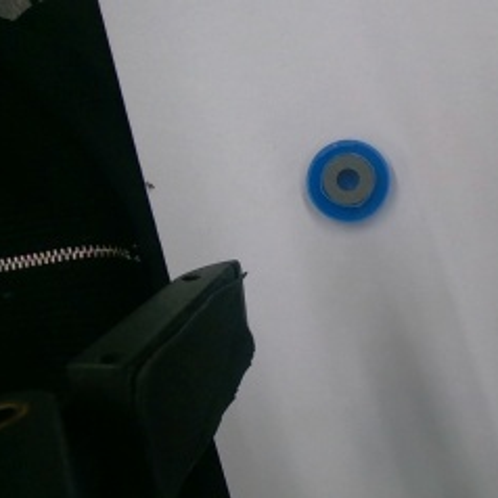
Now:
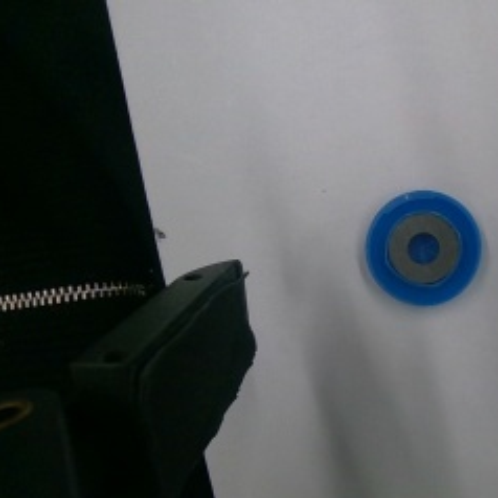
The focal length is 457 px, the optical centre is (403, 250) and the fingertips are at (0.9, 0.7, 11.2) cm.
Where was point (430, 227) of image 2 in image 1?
[352, 164]
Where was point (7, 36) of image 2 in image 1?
[4, 57]
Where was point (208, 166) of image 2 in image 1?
[187, 133]
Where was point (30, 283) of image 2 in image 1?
[30, 246]
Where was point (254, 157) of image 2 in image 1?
[221, 125]
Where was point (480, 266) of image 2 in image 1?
[390, 188]
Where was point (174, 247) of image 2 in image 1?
[162, 195]
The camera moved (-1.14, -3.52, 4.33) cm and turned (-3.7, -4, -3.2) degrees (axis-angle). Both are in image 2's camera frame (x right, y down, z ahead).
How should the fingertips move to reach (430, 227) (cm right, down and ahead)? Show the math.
In image 1: (352, 164)
Lens distortion: small
Without the rotation = (352, 164) rotated by (3.7, 4, 3.2) degrees = (389, 132)
Parallax in y = 132 - 227 = -95 px
Pixels from centre = 132 - 250 = -118 px
Depth = (focal length * move down - pixels from centre * move ahead) / parallax = (457 * (-3.52) - (-118) * 4.33) / (-95) = (-1608.64 - (-510.94)) / (-95) = -1097.7 / (-95) = 11.6 cm
Right of the camera = (x - centre x) * depth / focal length = (430 - 403) * 11.6 / 457 = 0.7 cm
Down from the camera = (y - centre y) * depth / focal length = (227 - 250) * 11.6 / 457 = -0.6 cm
From the fingertips = (right, down, depth) - fingertips = (0.7, -0.6, 11.6) - (0.9, 0.7, 11.2) = (-0.2, -1.3, 0.4) cm
If I closed now, would that point be between the fingertips? maybe
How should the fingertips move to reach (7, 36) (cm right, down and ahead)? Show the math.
In image 1: (4, 57)
Lens distortion: small
Without the rotation = (4, 57) rotated by (3.7, 4, 3.2) degrees = (58, 12)
Parallax in x = 58 - 7 = 51 px
Pixels from centre = 58 - 403 = -345 px
Depth = (focal length * move right - pixels from centre * move ahead) / parallax = (457 * (-1.14) - (-345) * 4.33) / 51 = (-520.98 - (-1493.85)) / 51 = 972.87 / 51 = 19.1 cm
Right of the camera: about -16.7 cm
Down from the camera: about -9.0 cm
From the fingertips = (right, down, depth) - fingertips = (-16.7, -9.0, 19.1) - (0.9, 0.7, 11.2) = (-17.6, -9.7, 7.9) cm
If I closed now, would that point be between the fingertips? no
